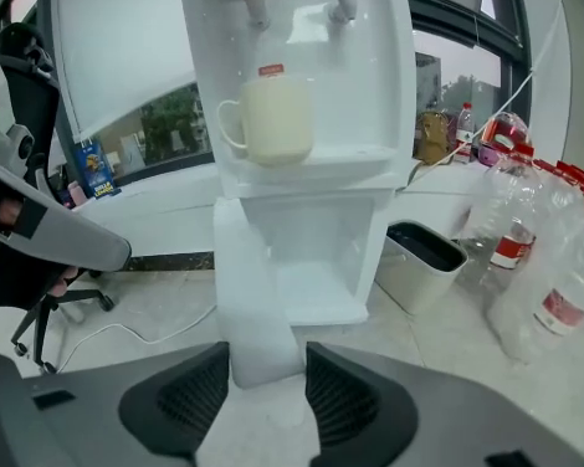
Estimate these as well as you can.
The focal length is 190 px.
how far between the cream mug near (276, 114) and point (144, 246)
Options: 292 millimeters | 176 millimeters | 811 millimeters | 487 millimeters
811 millimeters
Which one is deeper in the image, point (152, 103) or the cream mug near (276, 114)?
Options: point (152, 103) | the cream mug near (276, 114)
point (152, 103)
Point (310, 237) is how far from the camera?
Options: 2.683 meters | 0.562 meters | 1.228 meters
0.562 meters
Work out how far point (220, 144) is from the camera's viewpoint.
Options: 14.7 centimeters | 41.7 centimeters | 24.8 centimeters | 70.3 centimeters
24.8 centimeters
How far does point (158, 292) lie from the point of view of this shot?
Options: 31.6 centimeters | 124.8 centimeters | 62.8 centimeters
62.8 centimeters
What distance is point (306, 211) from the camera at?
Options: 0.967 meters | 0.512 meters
0.512 meters
